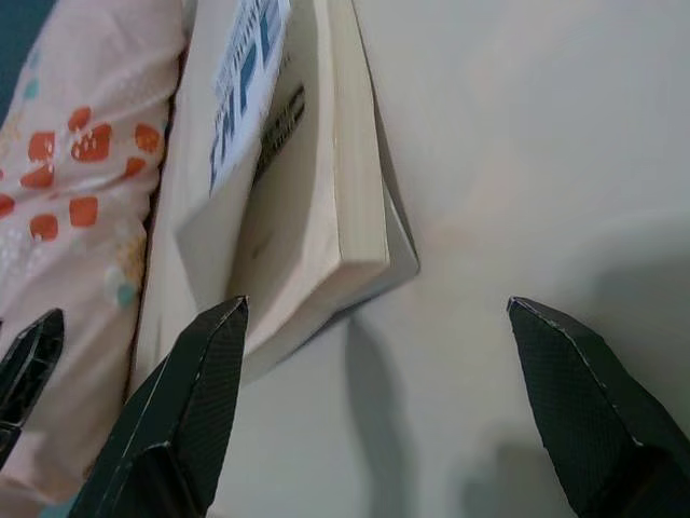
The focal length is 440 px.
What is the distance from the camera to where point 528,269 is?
0.10 metres

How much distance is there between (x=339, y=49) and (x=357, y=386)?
124 millimetres

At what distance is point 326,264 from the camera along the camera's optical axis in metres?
0.12

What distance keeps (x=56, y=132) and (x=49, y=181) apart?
6.1 centimetres

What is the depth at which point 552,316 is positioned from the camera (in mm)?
88

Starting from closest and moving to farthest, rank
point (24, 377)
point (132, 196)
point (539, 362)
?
point (539, 362)
point (24, 377)
point (132, 196)

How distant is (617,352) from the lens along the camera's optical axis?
9.4cm

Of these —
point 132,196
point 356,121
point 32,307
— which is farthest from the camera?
point 132,196

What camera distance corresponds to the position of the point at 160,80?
0.54m

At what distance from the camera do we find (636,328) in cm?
9.1

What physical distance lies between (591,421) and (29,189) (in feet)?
1.87

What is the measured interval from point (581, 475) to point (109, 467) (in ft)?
0.25

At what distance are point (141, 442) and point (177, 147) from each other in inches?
20.17

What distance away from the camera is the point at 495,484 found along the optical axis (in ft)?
0.33

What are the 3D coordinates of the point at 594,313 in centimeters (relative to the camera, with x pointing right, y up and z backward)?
(5.5, -1.3, -9.5)

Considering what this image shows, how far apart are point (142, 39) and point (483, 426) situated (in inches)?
23.35

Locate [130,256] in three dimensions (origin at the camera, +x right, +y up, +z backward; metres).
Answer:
(-0.254, -0.005, -0.519)

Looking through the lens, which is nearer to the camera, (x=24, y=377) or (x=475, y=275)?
(x=475, y=275)

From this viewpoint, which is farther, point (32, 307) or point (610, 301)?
point (32, 307)

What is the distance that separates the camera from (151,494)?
0.06 m

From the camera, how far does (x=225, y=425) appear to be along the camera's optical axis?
85mm

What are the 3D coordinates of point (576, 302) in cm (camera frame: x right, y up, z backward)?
(5.2, -1.1, -9.7)

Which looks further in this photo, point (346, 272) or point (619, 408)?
point (346, 272)
